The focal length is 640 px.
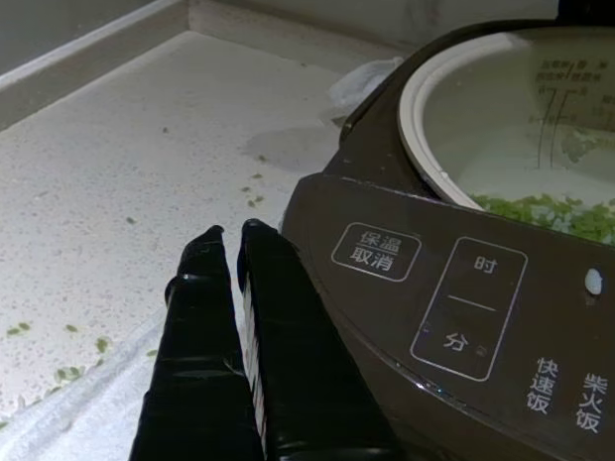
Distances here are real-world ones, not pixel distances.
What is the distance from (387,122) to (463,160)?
9.6 cm

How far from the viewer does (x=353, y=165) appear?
0.292 meters

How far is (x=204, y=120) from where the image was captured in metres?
0.625

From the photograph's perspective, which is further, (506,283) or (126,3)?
(126,3)

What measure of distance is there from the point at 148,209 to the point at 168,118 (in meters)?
0.149

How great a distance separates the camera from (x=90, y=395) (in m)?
0.357

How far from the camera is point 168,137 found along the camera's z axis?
59.7 cm

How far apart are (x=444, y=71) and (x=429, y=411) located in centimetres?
23.8

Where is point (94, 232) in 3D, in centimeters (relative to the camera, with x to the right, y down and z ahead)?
(-16.5, 0.1, 48.0)

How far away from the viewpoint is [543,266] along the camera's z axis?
0.621 ft

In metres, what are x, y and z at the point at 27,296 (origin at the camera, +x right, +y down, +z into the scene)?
(-0.194, 0.046, 0.420)

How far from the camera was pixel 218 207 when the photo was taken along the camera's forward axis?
1.699 ft

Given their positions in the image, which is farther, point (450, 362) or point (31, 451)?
point (31, 451)

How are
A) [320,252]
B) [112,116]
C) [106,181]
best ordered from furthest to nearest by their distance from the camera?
[112,116], [106,181], [320,252]

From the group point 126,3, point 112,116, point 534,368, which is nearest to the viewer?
point 534,368

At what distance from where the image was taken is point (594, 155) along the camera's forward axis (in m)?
0.435

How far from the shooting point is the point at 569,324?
17.5 cm

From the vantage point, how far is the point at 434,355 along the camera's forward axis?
16.6 cm

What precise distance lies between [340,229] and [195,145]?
1.352 feet

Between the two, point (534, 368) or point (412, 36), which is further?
point (412, 36)

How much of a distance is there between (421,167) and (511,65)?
0.482ft

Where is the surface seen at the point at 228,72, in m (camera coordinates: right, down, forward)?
(-0.088, -0.172, 0.708)

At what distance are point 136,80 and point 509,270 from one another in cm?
57.0
